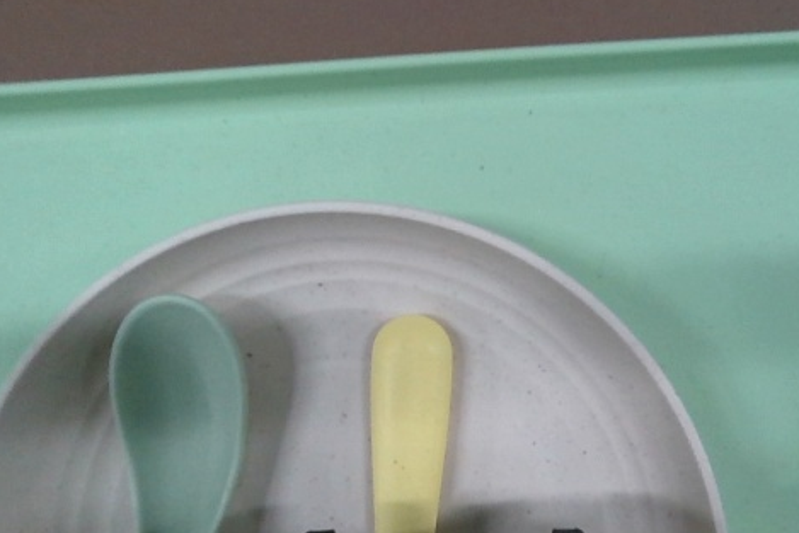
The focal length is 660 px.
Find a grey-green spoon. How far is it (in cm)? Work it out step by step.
Position in the image: (174, 365)
Opposite edges: (133, 477), (240, 464)
Span in pixels = √((240 - 133)² + (477 - 464)²) = 108 px
True span ≈ 2.9 cm
Distance from the camera = focal length · true span / span in pixels = 660 · 2.9 / 108 = 17.7 cm
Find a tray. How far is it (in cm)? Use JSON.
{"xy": [796, 208], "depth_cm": 18.6}
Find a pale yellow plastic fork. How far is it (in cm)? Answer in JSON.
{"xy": [413, 351], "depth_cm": 17.9}
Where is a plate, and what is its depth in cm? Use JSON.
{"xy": [573, 433], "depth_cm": 18.5}
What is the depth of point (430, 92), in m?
0.187
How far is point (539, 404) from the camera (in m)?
0.185
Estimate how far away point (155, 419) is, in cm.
17.5
